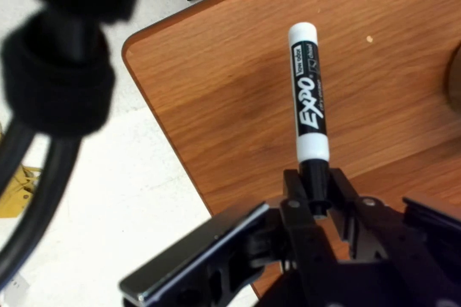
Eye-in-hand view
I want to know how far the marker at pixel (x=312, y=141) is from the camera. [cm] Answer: I'd say 16.0 cm.
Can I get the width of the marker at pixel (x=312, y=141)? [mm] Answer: 16 mm
